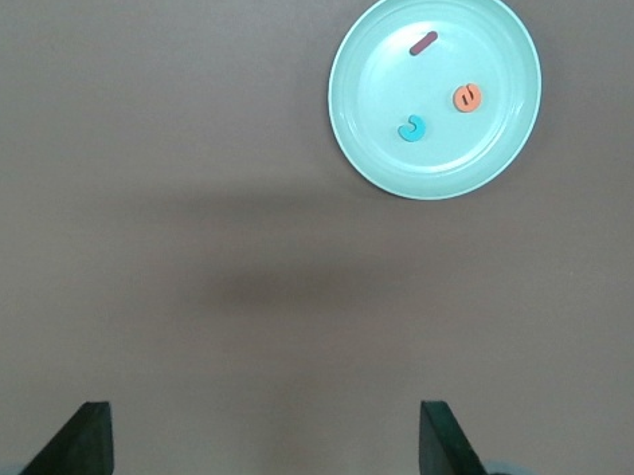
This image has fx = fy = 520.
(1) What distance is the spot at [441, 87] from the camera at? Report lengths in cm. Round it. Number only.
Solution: 49
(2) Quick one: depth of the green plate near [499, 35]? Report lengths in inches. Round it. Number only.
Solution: 19
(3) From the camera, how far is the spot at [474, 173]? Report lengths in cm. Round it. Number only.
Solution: 51
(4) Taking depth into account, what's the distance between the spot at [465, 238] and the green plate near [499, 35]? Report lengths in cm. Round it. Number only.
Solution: 20
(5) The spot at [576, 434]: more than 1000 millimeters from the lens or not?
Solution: no
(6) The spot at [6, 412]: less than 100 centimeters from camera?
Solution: yes
